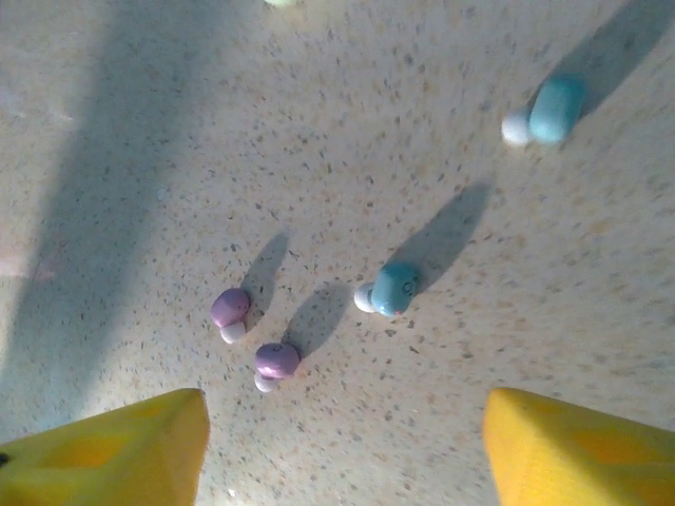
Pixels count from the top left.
Q: How much farther away does point (220, 43) sit than point (631, 174)?
A: 4.0 inches
Q: farther from camera: point (263, 199) than the blue earbud @ (391, 287)?
A: yes
Q: Find the depth of point (199, 96).
A: 9.4 inches
Q: How far is point (128, 59) from where the picture was taken?
A: 11.0 inches
Q: What's the distance from my viewpoint to point (437, 347)?
A: 6.3 inches
Q: Length of the straight line joining point (199, 96) and the blue earbud @ (391, 287)?
A: 6.6 inches
Q: What's the distance from my viewpoint to point (647, 452)?
A: 2.5 inches
